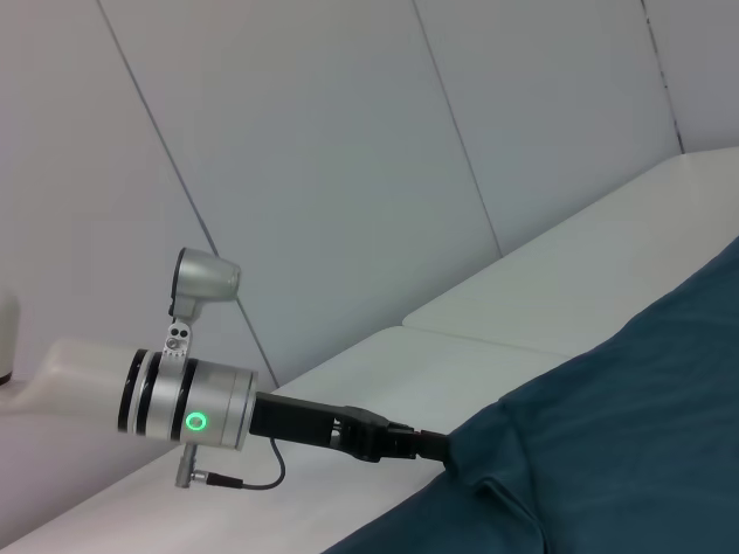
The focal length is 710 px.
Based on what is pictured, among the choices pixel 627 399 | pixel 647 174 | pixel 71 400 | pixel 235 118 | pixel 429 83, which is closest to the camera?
pixel 71 400

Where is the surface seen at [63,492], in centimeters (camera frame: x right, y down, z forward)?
(-34.7, 24.6, 81.6)

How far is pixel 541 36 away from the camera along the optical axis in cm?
106.6

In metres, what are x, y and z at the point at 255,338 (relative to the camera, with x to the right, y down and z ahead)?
(-0.147, 0.079, 0.914)

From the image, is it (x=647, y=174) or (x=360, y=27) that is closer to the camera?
(x=360, y=27)

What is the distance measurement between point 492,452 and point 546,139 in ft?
2.23

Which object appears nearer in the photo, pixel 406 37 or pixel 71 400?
pixel 71 400

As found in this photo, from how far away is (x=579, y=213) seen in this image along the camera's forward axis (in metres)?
1.10

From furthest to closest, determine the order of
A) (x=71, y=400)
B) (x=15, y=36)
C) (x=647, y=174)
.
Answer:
(x=647, y=174), (x=15, y=36), (x=71, y=400)

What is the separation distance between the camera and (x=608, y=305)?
28.67 inches

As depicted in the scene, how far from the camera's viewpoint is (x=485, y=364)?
2.329ft

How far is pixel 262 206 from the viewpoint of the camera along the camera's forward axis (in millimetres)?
901

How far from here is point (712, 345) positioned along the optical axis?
0.57 metres

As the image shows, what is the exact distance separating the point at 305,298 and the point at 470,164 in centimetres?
31.7

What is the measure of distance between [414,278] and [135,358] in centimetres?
59.1

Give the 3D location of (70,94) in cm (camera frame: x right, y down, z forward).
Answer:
(-32.8, -20.1, 79.1)

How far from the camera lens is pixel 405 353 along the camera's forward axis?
32.55 inches

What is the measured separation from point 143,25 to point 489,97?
19.11 inches

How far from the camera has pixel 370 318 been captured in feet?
3.23

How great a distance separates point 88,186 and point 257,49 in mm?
262

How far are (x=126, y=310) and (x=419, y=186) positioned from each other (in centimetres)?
42.4

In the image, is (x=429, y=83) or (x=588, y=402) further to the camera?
(x=429, y=83)

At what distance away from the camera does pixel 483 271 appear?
1011 millimetres
